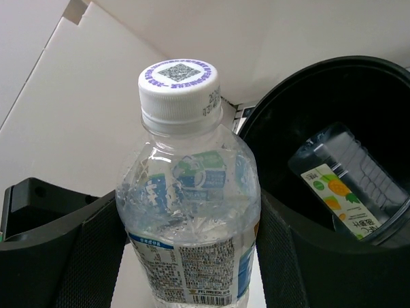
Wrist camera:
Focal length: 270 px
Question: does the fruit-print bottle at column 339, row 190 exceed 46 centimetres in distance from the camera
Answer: No.

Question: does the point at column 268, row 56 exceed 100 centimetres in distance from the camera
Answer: No.

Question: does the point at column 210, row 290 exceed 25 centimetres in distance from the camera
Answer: No.

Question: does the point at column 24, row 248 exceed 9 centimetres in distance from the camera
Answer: No.

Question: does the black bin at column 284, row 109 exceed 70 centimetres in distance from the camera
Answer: No.

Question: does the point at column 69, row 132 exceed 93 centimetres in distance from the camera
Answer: No.

